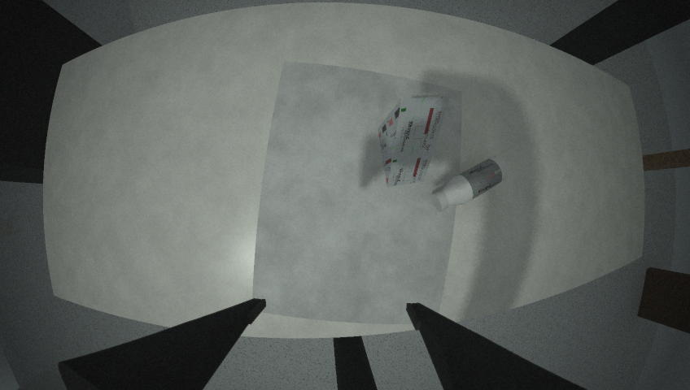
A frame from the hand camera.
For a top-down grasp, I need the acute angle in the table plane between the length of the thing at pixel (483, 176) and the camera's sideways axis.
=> 25 degrees.
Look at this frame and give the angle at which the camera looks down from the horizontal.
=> 85 degrees.
